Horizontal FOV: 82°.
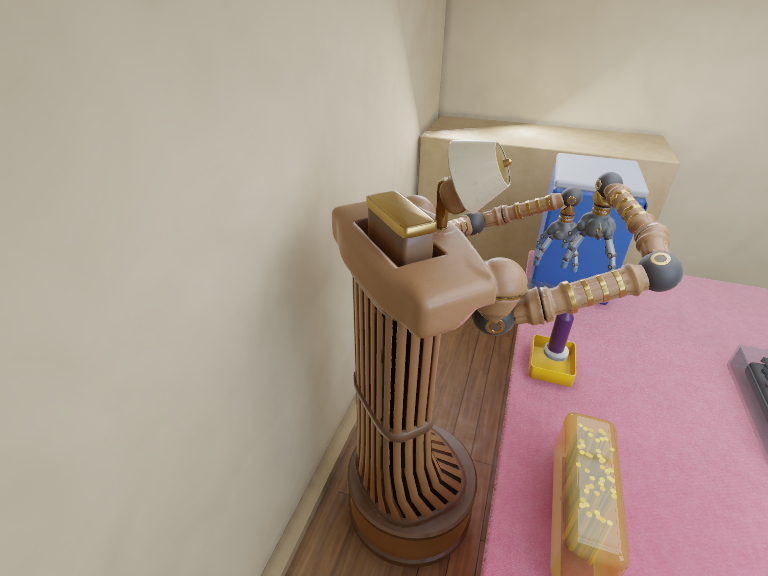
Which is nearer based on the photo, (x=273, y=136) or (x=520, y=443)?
(x=273, y=136)

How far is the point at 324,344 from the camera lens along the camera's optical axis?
6.785 feet

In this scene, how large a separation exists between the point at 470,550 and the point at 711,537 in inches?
39.37

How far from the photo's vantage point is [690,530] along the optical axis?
1375 mm

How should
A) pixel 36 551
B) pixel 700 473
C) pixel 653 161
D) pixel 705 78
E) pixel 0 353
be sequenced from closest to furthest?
pixel 0 353 → pixel 36 551 → pixel 700 473 → pixel 653 161 → pixel 705 78

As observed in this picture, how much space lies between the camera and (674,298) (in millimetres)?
2393

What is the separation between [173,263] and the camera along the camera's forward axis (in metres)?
1.047

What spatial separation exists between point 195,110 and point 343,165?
2.970 ft

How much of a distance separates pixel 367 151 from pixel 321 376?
1093 mm

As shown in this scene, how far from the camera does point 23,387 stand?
0.765m

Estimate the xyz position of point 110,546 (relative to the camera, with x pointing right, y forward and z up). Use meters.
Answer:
(-0.634, 1.029, -0.599)

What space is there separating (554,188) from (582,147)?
0.858 m

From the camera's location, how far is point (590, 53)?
113.17 inches

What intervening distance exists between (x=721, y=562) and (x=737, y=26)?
2.854m

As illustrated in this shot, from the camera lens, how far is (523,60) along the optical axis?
3017 millimetres

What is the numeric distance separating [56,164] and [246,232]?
57.8 cm

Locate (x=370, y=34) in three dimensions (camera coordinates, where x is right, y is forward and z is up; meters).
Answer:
(-0.057, 1.885, 1.075)

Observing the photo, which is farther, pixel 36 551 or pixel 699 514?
pixel 699 514

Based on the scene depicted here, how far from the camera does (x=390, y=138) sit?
7.906ft

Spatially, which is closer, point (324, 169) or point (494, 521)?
point (494, 521)

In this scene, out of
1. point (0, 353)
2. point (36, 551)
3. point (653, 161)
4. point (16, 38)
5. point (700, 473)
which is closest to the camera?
point (16, 38)

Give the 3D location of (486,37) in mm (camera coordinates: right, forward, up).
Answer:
(696, 3016, 1700)

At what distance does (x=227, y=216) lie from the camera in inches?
47.45
